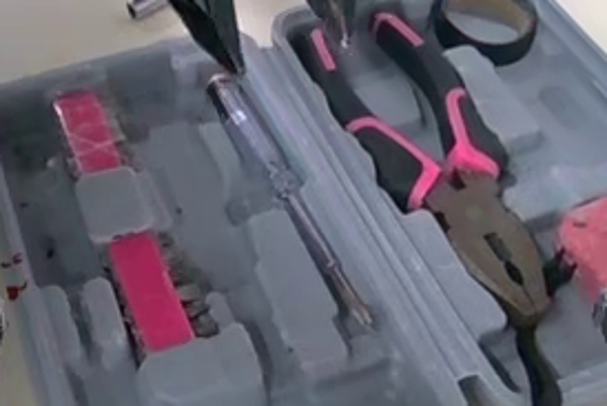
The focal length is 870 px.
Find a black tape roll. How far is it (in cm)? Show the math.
Location: (490, 1)
Opposite edges: (434, 2), (535, 37)
Span in the image = sqrt((535 - 434)^2 + (37 - 2)^2) = 107 px
Physical span: about 4.3 cm
Distance = focal length * physical span / span in the image = 870 * 4.3 / 107 = 35.0 cm
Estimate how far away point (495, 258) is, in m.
0.287
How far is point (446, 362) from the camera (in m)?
0.264
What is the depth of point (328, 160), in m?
0.308
